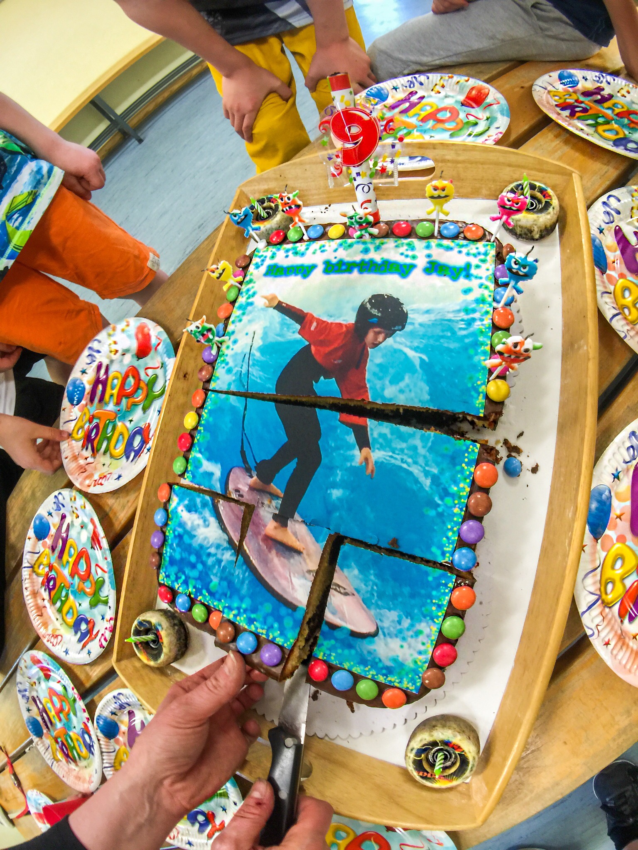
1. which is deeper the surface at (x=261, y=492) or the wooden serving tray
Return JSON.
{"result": "surface at (x=261, y=492)"}
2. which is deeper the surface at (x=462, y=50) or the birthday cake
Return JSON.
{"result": "surface at (x=462, y=50)"}
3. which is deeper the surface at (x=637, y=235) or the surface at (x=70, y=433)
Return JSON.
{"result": "surface at (x=70, y=433)"}
